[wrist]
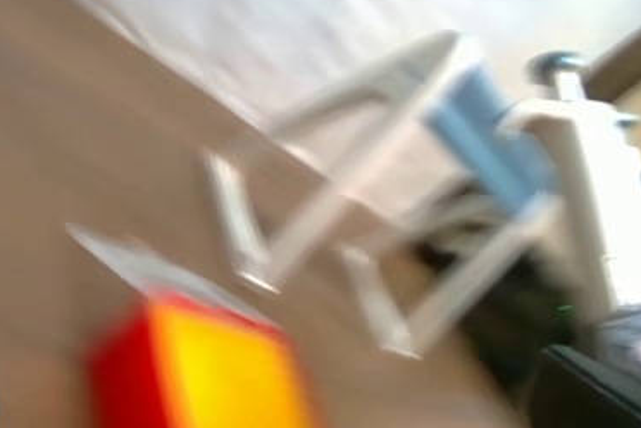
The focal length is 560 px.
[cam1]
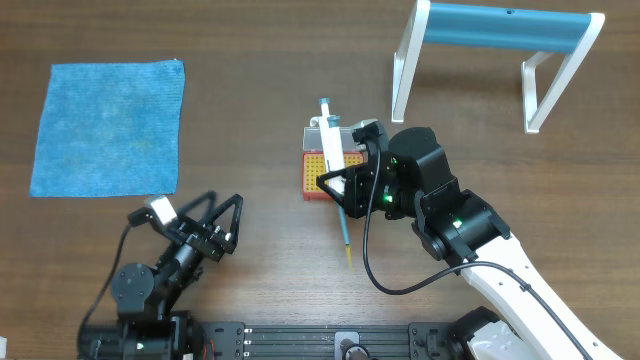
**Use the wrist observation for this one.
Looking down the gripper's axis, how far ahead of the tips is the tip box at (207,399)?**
127 mm along the approach axis.

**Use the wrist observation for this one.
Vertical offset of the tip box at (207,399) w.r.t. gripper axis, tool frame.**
Approximately 149 mm down.

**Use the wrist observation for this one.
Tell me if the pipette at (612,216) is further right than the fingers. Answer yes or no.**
Yes.

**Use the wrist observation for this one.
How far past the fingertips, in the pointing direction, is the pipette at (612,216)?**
The pipette at (612,216): 158 mm.

